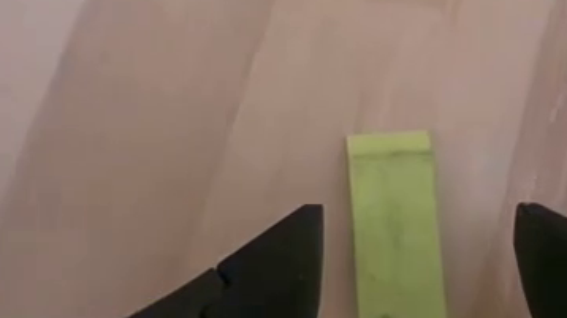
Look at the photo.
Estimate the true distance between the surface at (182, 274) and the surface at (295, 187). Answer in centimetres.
3.3 cm
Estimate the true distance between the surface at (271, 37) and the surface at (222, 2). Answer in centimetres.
1.6 cm
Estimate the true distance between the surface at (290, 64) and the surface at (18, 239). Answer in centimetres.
7.6 cm
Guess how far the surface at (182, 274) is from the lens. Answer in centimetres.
12.5 cm
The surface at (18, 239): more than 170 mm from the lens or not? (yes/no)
no
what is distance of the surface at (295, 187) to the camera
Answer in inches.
4.9 in
